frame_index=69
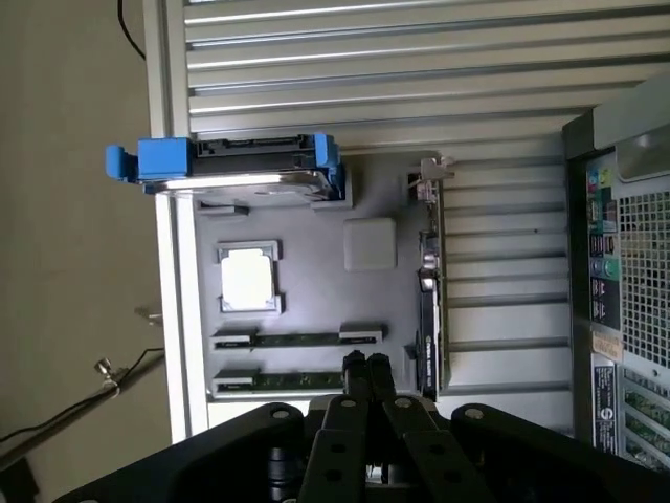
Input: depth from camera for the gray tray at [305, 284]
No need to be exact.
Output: 36 centimeters
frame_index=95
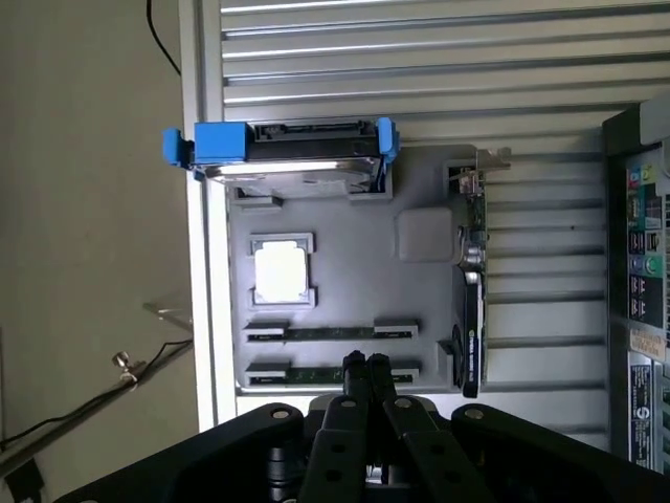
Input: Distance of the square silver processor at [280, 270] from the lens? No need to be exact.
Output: 35 centimeters
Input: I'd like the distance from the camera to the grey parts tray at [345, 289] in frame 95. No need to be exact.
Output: 36 centimeters
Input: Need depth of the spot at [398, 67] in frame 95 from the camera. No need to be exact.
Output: 35 centimeters
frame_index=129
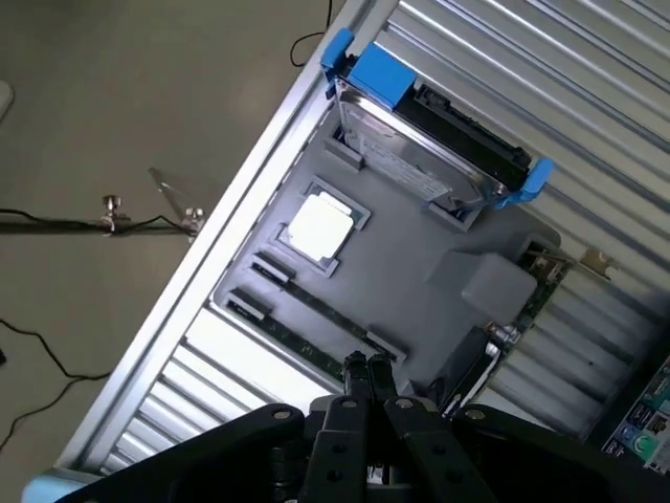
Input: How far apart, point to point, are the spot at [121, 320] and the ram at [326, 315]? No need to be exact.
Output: 111 centimeters
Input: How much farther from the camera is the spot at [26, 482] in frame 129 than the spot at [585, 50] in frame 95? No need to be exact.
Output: 93 centimeters
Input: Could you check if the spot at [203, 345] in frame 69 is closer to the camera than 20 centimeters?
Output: no
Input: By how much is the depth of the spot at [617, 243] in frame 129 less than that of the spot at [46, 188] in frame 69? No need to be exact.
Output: 94 centimeters
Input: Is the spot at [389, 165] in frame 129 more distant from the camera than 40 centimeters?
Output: no
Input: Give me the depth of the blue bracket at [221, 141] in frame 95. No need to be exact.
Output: 21 centimeters
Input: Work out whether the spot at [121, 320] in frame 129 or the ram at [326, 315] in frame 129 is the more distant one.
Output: the spot at [121, 320] in frame 129
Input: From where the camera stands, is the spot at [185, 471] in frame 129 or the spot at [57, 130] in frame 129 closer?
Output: the spot at [185, 471] in frame 129
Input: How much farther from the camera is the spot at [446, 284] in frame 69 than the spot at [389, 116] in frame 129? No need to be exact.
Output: 16 centimeters
